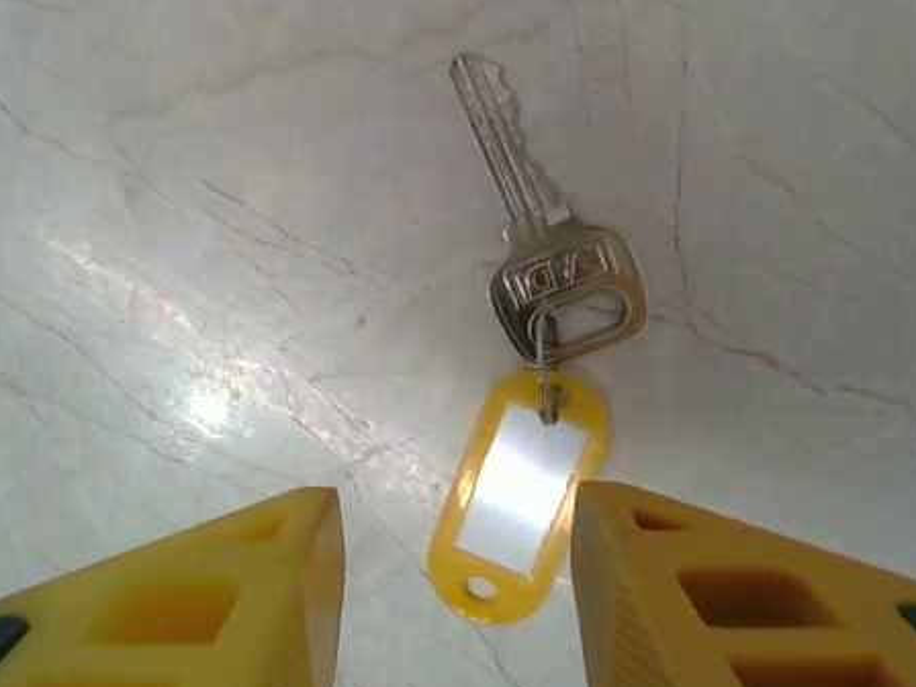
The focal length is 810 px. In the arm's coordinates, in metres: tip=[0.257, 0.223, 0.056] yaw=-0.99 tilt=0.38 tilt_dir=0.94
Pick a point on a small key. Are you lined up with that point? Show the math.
Small key: pixel (563, 260)
Where the gripper would land: (490, 407)
Offset right in the image ~ 0.012 m
Offset up in the image ~ 0.026 m
Image right, in the arm's axes = (cos(yaw), sin(yaw)) = (cos(-0.99), sin(-0.99)) = (0.549, -0.836)
Image up, in the arm's axes = (-sin(yaw), cos(yaw)) = (0.836, 0.549)
Move = offset right * image right + offset up * image up = 0.012 * (0.549, -0.836) + 0.026 * (0.836, 0.549) = (0.028, 0.004) m
New position = tip + move = (0.257, 0.223) + (0.028, 0.004) = (0.285, 0.227) m
Distance to move = sqrt(0.028**2 + 0.004**2) = 0.028 m
Lined up (within 0.02 m)? 0.028 >= 0.02, so no
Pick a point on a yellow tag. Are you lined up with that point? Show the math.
Yellow tag: pixel (499, 542)
Where the gripper would land: (490, 407)
Offset right in the image ~ 0.001 m
Offset up in the image ~ -0.024 m
Image right, in the arm's axes = (cos(yaw), sin(yaw)) = (cos(-0.99), sin(-0.99)) = (0.549, -0.836)
Image up, in the arm's axes = (-sin(yaw), cos(yaw)) = (0.836, 0.549)
Move = offset right * image right + offset up * image up = 0.001 * (0.549, -0.836) + (-0.024) * (0.836, 0.549) = (-0.020, -0.014) m
New position = tip + move = (0.257, 0.223) + (-0.020, -0.014) = (0.237, 0.209) m
Distance to move = sqrt((-0.020)**2 + (-0.014)**2) = 0.024 m
Lined up (within 0.02 m)? 0.024 >= 0.02, so no
